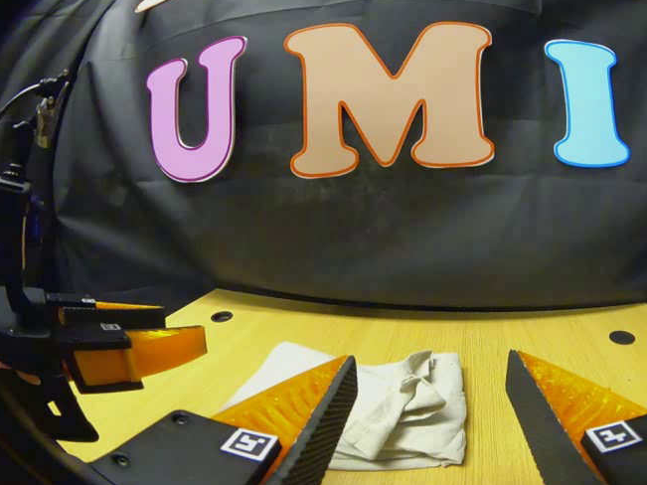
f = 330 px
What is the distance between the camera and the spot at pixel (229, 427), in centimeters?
around 8.5 cm
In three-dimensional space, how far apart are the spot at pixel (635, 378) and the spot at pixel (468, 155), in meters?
around 0.506 m
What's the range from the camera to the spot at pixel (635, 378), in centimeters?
around 25.8 cm
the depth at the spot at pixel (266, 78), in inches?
around 19.9 in
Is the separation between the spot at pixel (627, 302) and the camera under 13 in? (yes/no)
no
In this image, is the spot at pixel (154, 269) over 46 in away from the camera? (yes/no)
no
